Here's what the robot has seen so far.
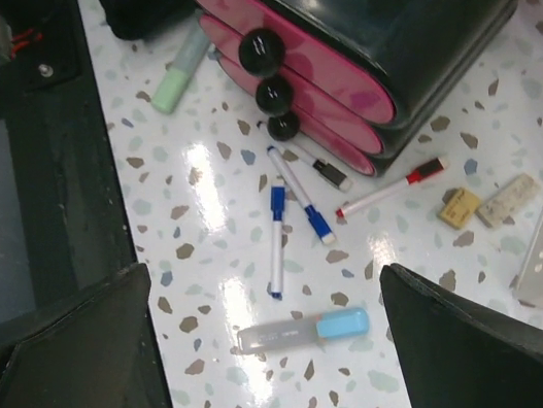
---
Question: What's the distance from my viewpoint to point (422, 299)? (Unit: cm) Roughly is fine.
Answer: About 11 centimetres.

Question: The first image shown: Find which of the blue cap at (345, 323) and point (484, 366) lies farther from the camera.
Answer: The blue cap at (345, 323).

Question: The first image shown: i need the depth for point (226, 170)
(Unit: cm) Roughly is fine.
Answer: About 41 centimetres.

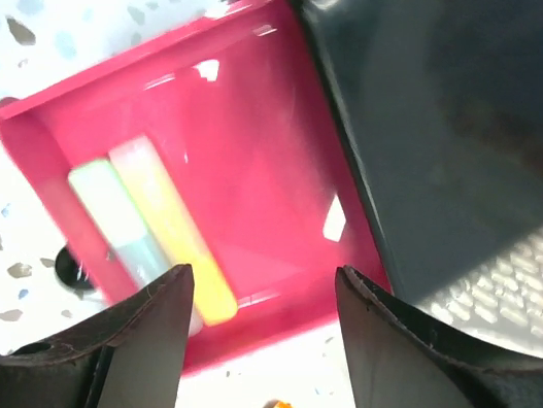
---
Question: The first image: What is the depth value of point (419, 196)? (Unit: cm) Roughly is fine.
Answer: About 38 centimetres.

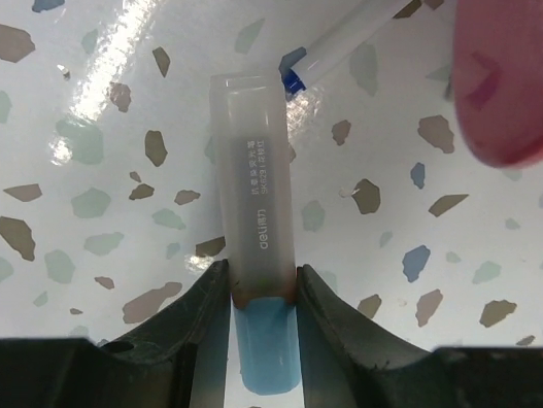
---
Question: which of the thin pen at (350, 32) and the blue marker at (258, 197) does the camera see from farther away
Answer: The thin pen.

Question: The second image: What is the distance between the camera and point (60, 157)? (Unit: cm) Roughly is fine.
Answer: About 21 centimetres.

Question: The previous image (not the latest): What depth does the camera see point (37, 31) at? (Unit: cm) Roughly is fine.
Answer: About 28 centimetres.

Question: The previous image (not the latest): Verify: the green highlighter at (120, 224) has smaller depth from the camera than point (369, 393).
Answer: Nope.

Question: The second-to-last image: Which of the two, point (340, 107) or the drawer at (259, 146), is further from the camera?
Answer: The drawer at (259, 146).

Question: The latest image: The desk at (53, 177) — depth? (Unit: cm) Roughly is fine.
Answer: About 16 centimetres.

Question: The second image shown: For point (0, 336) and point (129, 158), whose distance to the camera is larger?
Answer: Point (0, 336).

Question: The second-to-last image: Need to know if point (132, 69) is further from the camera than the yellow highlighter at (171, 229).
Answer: Nope.

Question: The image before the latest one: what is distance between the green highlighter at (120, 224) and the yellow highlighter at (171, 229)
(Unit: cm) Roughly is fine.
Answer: About 3 centimetres.

